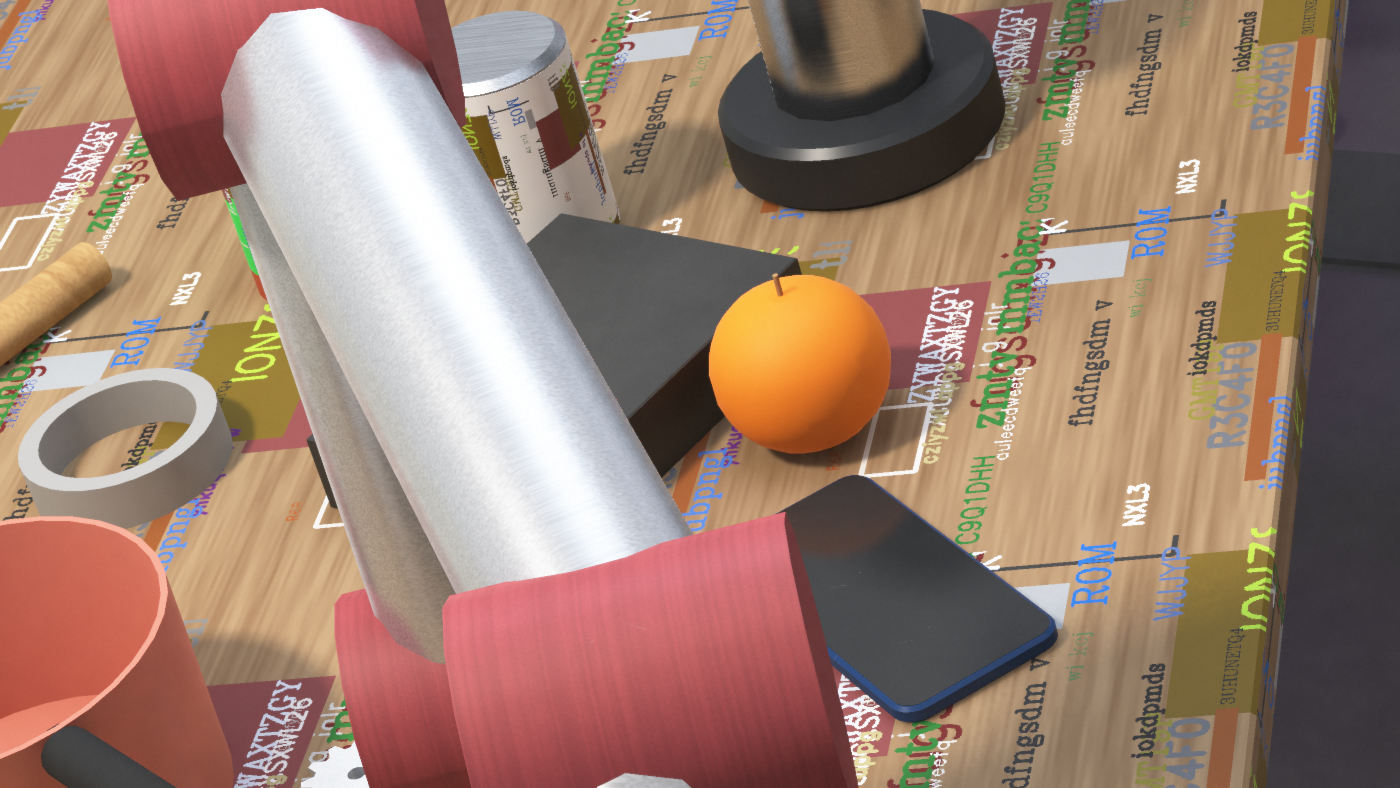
Operator: Tell me: the spot at (996, 664) or the spot at (517, 567), which is nearer the camera?
Robot: the spot at (517, 567)
Operator: If you stretched a string from the spot at (901, 168) straight to the phone at (908, 602), how long would it be? (in cm)
Robot: ~32 cm
Operator: Taking depth into account, what's the distance between the spot at (517, 567) and the spot at (1355, 493)? (in cm)
Robot: ~191 cm
Operator: Between the phone at (908, 602) and the spot at (287, 96), which is further from where the shot was taken?
Robot: the phone at (908, 602)
Operator: Could you check which is nearer to the camera, the spot at (901, 168) or the spot at (1355, 493)?
Robot: the spot at (901, 168)
Operator: What is the distance between the camera and the spot at (210, 478)? (in cm)
Robot: ~185 cm
Operator: Tell me the distance between the camera and the spot at (1001, 413). (in cm)
Robot: ~174 cm
Operator: Can you measure the spot at (1001, 413) to the spot at (210, 478)? (in cm)
Robot: ~37 cm
